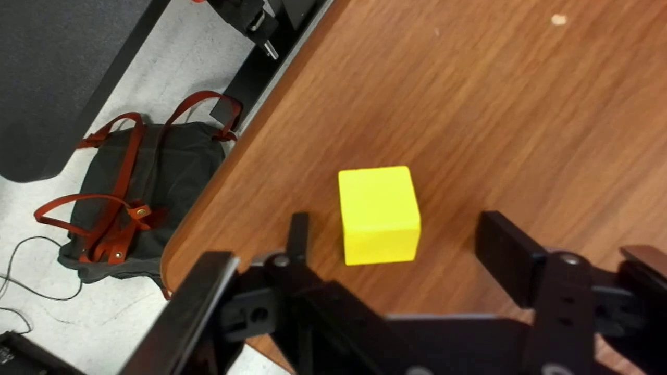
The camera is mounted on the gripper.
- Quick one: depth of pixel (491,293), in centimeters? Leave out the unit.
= 17.0
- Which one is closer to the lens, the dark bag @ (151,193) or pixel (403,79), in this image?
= pixel (403,79)
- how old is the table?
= Can't tell from a photo.
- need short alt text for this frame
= A yellow block on a wooden tabletop between two black gripper fingers.
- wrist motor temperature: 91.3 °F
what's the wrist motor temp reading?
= The wrist motor reads 91.3 °F.
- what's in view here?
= A yellow block sits on a wood-grain table between black gripper fingers, with a dark bag with reddish-brown straps on the pale floor to the left.
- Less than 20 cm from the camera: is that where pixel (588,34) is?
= Yes.
